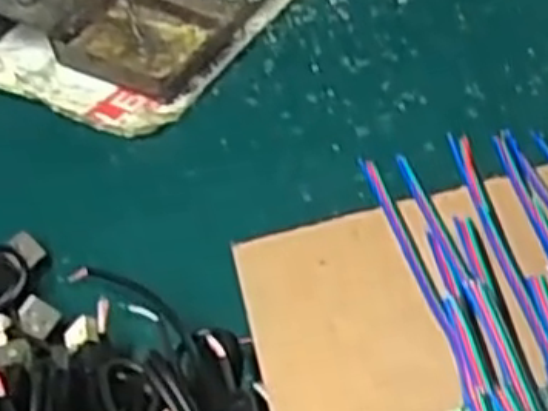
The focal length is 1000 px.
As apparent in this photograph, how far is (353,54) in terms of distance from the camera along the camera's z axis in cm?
43.8

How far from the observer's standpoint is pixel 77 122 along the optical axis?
43.0 centimetres

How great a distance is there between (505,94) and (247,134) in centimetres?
10.7

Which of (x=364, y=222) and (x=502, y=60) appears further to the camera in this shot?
(x=502, y=60)

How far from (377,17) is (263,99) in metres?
0.07

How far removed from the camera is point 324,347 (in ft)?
0.96

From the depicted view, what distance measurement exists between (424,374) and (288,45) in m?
0.21

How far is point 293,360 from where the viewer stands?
0.958 feet

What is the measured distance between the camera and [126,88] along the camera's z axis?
0.44m

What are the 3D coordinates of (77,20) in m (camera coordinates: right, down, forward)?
(-0.086, -0.081, 0.449)

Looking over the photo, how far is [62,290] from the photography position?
1.204 ft

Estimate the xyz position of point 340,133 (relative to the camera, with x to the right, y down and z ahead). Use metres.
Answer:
(0.027, -0.029, 0.404)

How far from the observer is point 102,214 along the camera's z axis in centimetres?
39.0

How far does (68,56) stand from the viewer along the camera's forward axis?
44.5 cm

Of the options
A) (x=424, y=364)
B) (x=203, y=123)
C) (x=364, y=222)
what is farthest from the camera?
(x=203, y=123)

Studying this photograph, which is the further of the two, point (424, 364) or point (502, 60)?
point (502, 60)

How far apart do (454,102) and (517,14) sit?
2.40 inches

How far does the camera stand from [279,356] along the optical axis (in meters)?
0.29

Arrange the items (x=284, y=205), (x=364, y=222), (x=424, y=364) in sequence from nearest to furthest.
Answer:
(x=424, y=364) < (x=364, y=222) < (x=284, y=205)

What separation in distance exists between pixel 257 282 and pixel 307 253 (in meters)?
0.02

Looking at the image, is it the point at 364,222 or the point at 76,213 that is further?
the point at 76,213

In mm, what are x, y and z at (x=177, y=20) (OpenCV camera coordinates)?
(-43, -83, 454)

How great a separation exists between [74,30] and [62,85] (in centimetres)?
2.6
